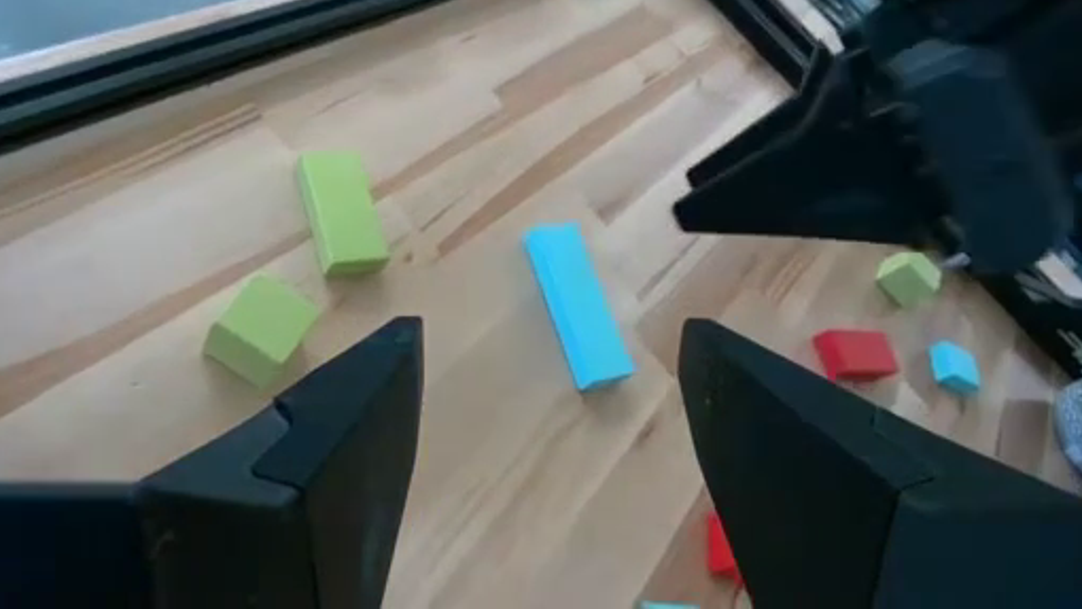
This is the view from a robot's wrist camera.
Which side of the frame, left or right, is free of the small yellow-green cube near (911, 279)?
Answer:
left
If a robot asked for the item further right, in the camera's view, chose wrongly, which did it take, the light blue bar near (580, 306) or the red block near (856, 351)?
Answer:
the light blue bar
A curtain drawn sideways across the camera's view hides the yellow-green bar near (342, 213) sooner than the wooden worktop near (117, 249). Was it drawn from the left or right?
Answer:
right
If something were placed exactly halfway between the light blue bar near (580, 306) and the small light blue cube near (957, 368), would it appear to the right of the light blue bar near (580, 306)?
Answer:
yes
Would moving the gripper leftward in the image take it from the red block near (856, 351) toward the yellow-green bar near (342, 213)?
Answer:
yes
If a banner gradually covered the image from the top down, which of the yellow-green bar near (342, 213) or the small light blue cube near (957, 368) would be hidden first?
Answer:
the yellow-green bar
